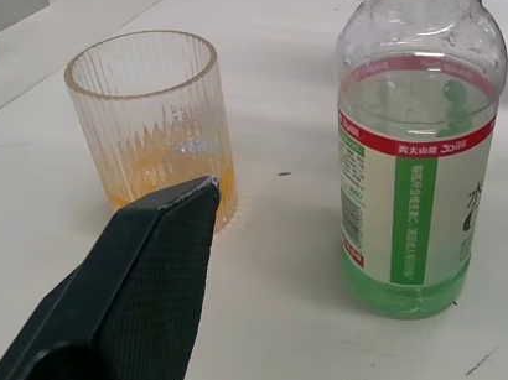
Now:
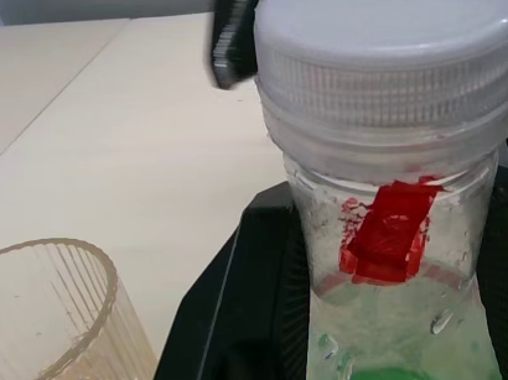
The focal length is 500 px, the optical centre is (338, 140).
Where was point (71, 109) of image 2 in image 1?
out of view
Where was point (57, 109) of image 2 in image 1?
out of view
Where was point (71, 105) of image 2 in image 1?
out of view
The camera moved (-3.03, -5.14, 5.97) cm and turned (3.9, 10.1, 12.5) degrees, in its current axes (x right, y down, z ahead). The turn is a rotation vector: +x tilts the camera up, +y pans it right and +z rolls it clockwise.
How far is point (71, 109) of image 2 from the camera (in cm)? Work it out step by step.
In image 1: out of view, so can't triangulate
Depth by eye ≈ 44.9 cm
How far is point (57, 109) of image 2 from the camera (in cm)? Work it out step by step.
In image 1: out of view, so can't triangulate
Depth by eye ≈ 45.0 cm
